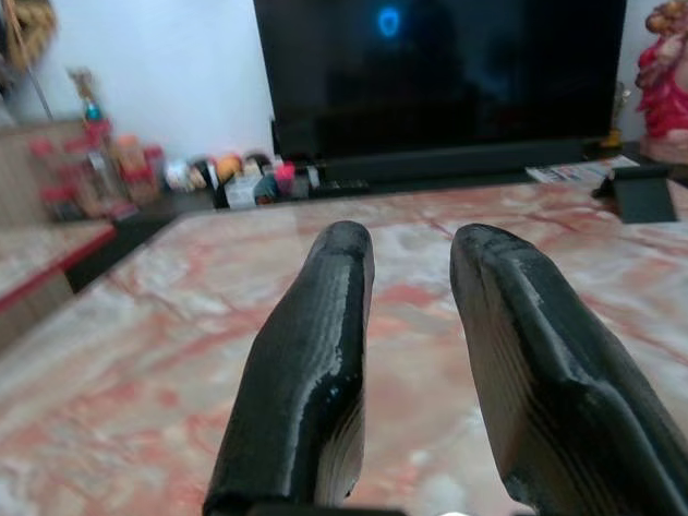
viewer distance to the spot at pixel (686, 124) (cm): 125.1
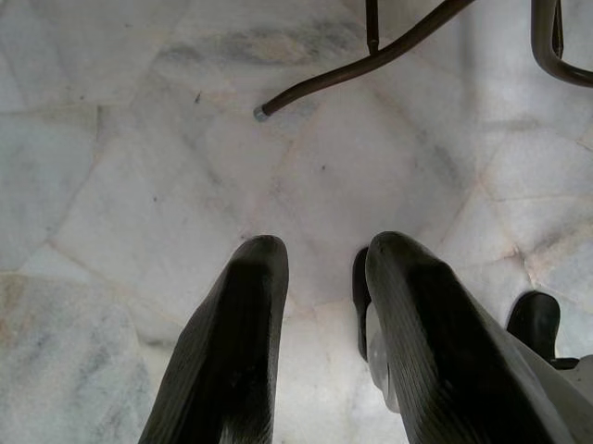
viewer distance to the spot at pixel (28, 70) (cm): 81.7
